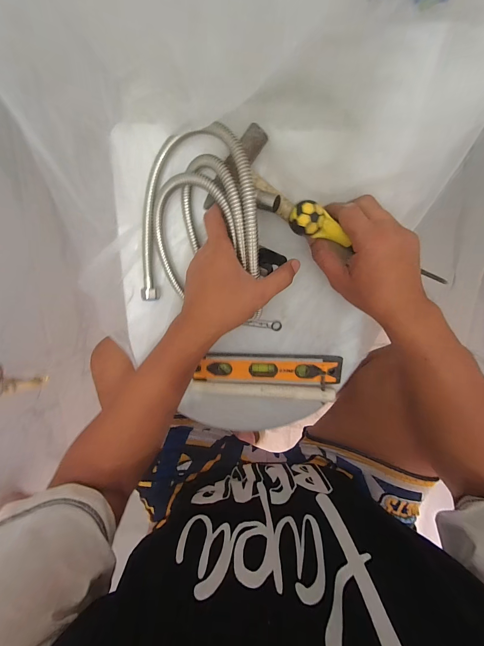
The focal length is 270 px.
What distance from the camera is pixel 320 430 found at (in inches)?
19.85

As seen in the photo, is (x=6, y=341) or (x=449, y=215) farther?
(x=449, y=215)

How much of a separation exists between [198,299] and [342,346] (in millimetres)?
221

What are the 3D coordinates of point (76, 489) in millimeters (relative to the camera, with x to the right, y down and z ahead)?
(-178, 179, 293)

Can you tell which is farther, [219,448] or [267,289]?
[219,448]

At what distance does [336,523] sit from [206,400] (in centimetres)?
22.8

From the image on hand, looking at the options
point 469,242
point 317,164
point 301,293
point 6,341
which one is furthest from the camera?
point 469,242

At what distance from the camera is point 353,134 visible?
0.26 metres

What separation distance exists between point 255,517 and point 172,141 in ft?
1.32

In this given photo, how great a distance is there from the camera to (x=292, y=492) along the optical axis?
11.88 inches

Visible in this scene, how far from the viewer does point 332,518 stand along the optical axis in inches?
10.15

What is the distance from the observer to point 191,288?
297 millimetres

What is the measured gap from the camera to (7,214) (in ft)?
1.55

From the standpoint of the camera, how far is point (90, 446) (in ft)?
1.01

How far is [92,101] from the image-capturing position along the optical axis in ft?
0.83

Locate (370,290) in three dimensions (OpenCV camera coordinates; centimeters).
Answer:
(13.4, -3.3, 28.3)

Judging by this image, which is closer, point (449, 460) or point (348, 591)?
point (348, 591)

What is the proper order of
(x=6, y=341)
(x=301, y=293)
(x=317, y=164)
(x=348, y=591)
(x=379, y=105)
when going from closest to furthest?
(x=348, y=591) < (x=379, y=105) < (x=317, y=164) < (x=301, y=293) < (x=6, y=341)

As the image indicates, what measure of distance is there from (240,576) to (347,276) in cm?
28.4

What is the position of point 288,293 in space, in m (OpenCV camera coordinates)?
(0.063, -0.040, 0.372)

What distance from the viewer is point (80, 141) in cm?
26.8

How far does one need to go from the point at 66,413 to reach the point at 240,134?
671 millimetres

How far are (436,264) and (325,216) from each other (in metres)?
0.51
